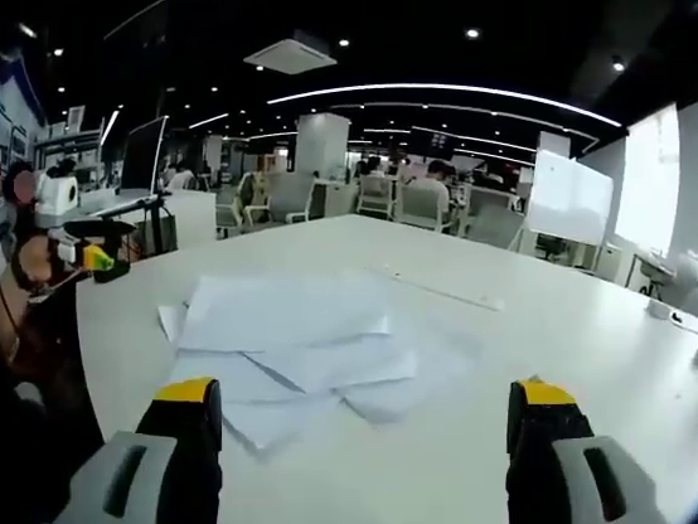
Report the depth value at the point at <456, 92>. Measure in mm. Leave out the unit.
4210
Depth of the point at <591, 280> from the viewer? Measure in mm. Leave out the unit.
673
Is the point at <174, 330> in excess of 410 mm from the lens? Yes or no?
no
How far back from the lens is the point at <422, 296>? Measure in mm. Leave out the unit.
488
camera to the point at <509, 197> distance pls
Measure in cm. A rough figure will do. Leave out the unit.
202
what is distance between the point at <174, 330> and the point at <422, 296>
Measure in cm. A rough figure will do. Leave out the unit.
43
